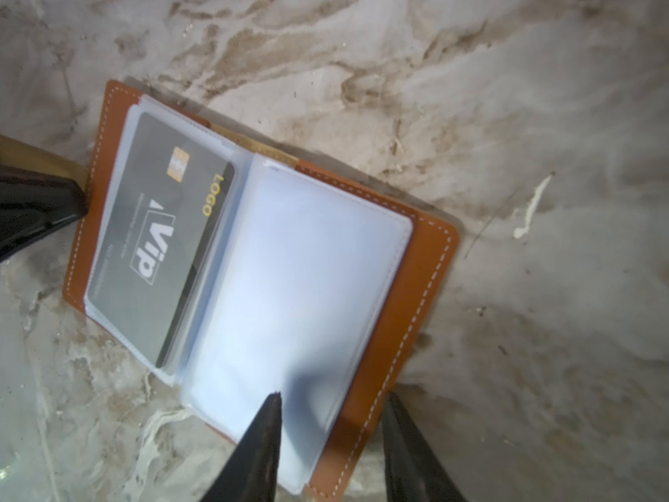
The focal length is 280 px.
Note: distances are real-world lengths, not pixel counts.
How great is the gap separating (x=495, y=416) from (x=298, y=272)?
0.07 m

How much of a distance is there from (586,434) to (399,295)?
6.3 centimetres

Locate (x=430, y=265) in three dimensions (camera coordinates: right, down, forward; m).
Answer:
(0.030, 0.004, 0.088)

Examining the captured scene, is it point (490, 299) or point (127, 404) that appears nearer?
point (490, 299)

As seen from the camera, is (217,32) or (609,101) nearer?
(609,101)

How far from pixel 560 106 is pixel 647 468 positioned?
0.315 feet

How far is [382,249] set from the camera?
8.8cm

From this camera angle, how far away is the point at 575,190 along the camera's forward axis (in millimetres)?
79

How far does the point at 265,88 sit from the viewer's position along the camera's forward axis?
0.348 feet

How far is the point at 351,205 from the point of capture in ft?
0.30

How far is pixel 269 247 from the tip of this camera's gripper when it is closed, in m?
0.06

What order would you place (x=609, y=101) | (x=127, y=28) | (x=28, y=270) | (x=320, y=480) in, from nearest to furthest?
(x=609, y=101) → (x=320, y=480) → (x=127, y=28) → (x=28, y=270)

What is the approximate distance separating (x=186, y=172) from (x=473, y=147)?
0.331ft

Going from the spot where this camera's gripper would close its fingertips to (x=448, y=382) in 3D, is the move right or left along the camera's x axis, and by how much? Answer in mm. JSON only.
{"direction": "right", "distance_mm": 39}

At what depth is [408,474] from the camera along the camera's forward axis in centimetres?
6.5

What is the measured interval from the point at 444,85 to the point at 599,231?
2.32 inches

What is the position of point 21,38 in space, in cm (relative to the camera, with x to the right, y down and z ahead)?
(-16.8, -10.7, 14.7)

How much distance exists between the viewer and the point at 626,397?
7.8cm

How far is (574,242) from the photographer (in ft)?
0.26

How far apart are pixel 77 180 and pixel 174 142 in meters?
0.07

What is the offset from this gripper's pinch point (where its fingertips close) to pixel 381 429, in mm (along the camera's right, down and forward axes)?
(18, 7, 2)

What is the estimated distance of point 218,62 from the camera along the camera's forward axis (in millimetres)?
112

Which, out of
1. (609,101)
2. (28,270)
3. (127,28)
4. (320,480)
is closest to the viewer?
(609,101)

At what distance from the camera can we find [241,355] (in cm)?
10.4

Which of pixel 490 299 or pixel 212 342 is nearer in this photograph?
pixel 490 299

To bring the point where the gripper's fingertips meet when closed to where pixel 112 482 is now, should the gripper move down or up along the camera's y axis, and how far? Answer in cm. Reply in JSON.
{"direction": "down", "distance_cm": 6.1}

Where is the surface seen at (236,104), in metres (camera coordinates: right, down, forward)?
(-0.039, -0.054, 0.110)
